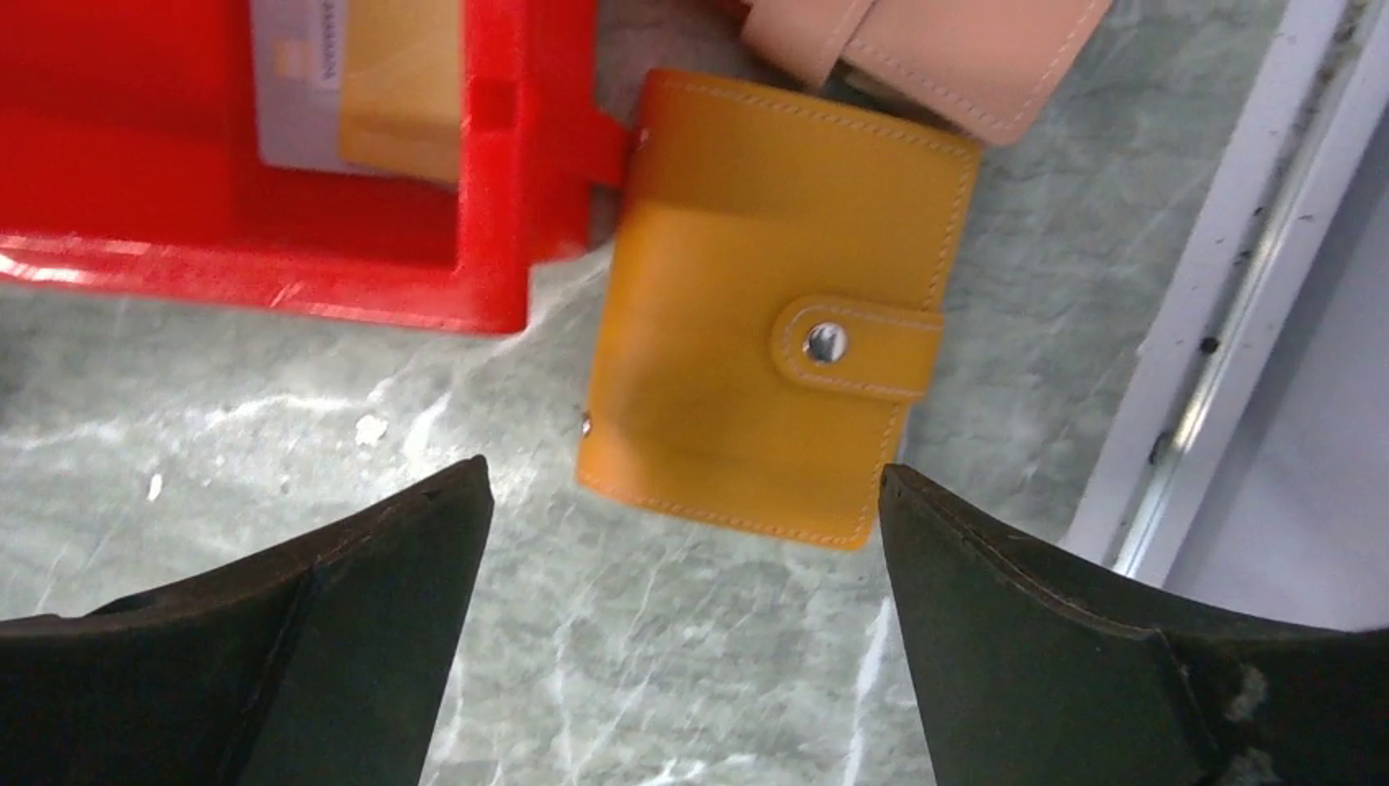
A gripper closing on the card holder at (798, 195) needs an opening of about 79 millimetres.
